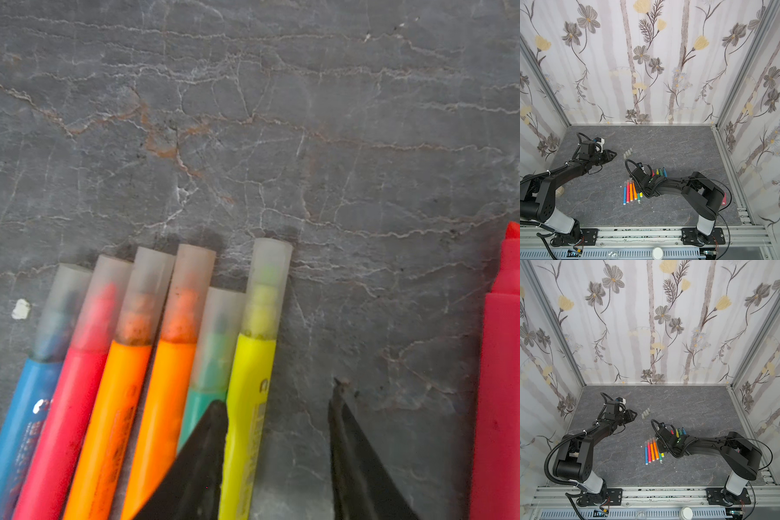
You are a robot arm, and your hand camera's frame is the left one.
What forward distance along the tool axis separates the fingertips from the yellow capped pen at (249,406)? ~9 millimetres
